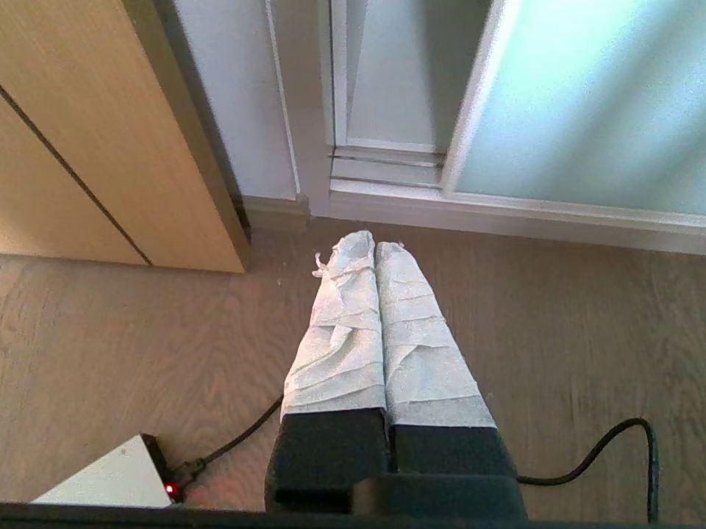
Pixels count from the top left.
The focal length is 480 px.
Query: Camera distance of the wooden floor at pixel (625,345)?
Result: 71.3 centimetres
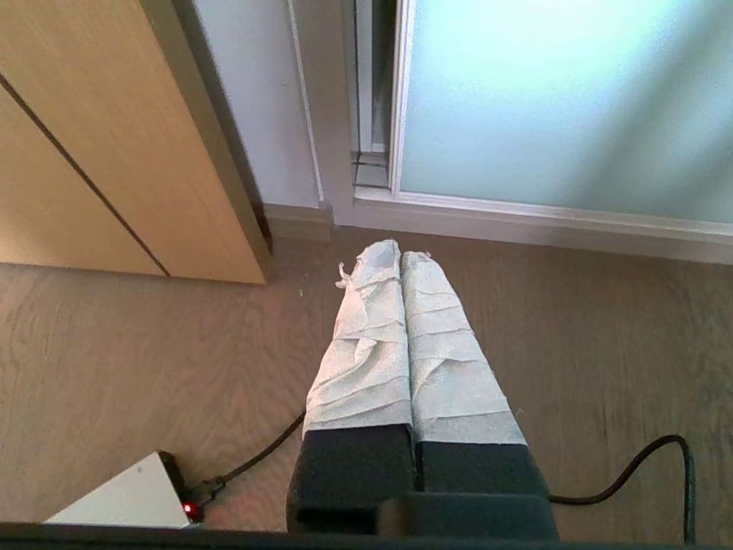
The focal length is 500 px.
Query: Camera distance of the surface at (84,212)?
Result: 60.6 centimetres
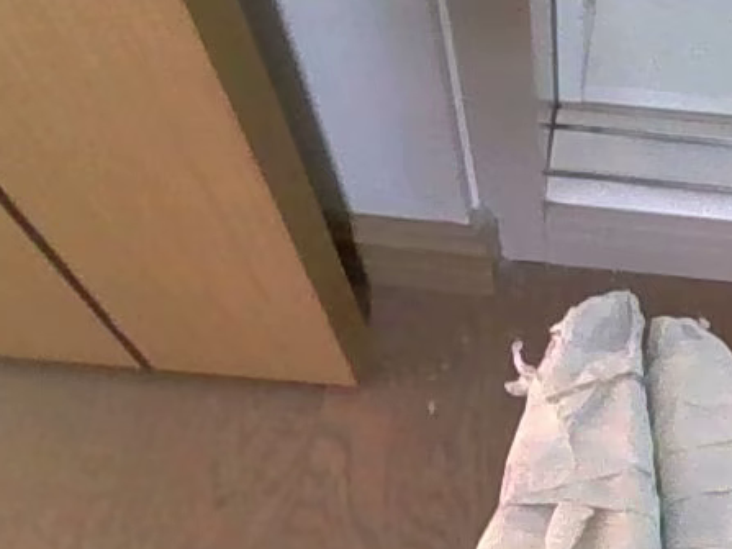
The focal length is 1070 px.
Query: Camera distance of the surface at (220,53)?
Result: 49.9 centimetres
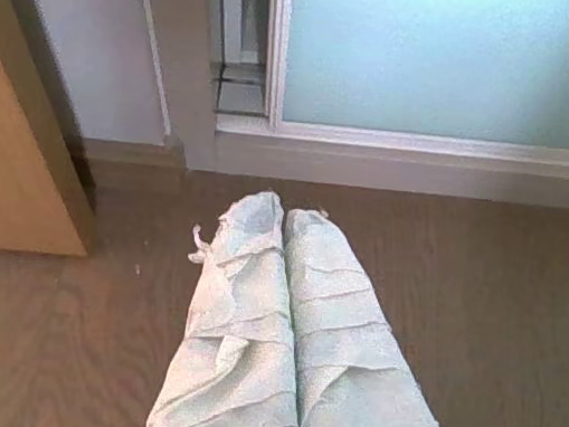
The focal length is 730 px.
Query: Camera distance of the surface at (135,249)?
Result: 75.7 centimetres
